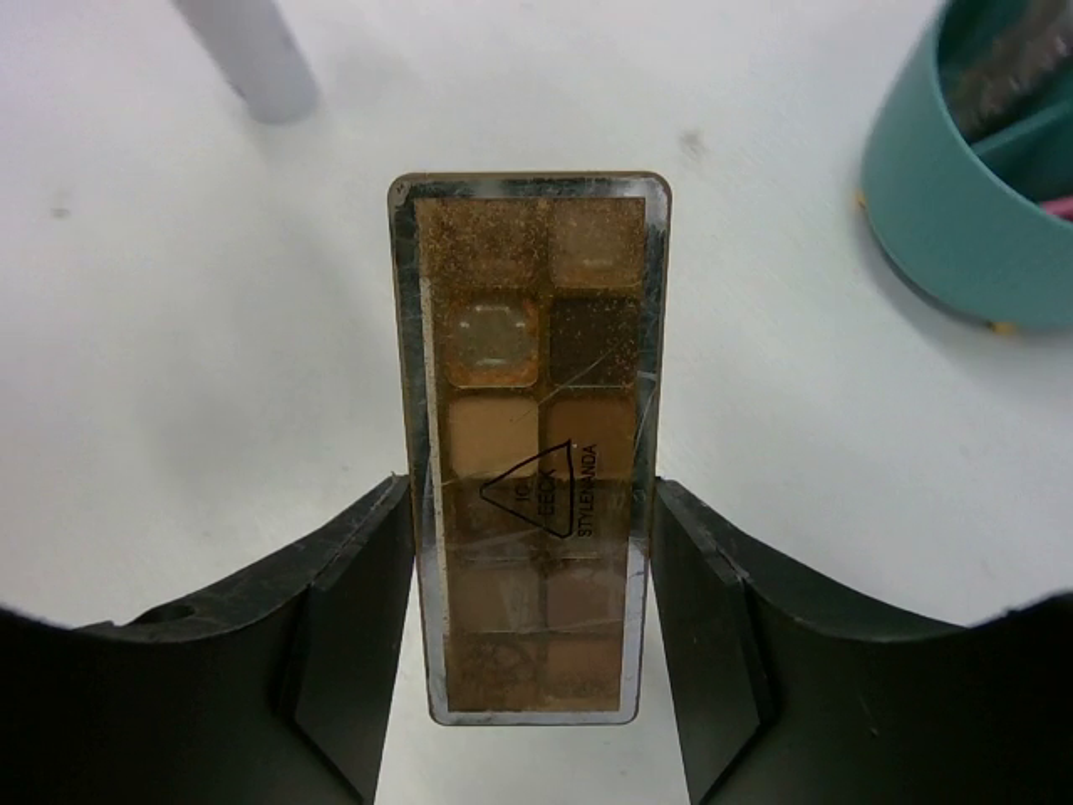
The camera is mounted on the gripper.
<question>Viewing this image upside down (turned, not mirrored), which side of the long brown eyeshadow palette is the teal divided cup on, left or right?
A) right
B) left</question>
<answer>B</answer>
<question>Tapping the teal divided cup on its left edge sends it which way, away from the centre or toward the centre of the image?
A) toward the centre
B) away from the centre</question>
<answer>B</answer>
<question>Pulled directly away from the camera, would the teal divided cup lead the way ahead of the long brown eyeshadow palette?
A) no
B) yes</question>
<answer>B</answer>
<question>Suppose you list the objects from nearest to farthest relative to the camera. Is the teal divided cup listed earlier than the long brown eyeshadow palette?
A) yes
B) no</question>
<answer>B</answer>
